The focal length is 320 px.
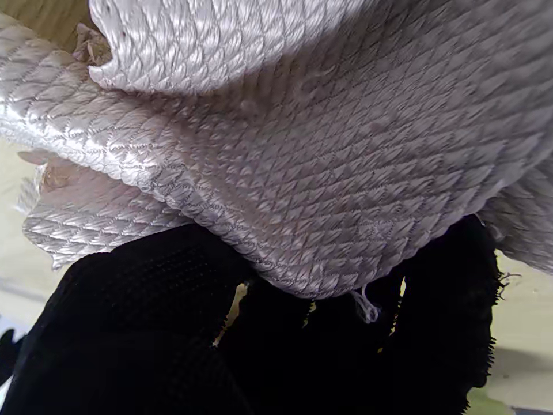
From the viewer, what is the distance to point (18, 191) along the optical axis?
151 millimetres

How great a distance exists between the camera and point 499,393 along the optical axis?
1.203ft

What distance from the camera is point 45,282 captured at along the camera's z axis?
325 mm

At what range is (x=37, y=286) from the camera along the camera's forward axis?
0.35 m

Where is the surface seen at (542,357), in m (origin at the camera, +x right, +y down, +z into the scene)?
(0.183, 0.104, 0.239)

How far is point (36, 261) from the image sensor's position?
263 millimetres

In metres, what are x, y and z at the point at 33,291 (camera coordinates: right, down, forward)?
(-0.333, 0.116, 0.390)

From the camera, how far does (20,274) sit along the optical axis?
1.040ft

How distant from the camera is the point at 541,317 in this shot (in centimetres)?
17.9

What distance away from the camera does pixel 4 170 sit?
0.14 m

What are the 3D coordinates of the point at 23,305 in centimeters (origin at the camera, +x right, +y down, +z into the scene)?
(-45.8, 17.7, 51.2)

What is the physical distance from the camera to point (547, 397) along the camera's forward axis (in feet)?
1.13
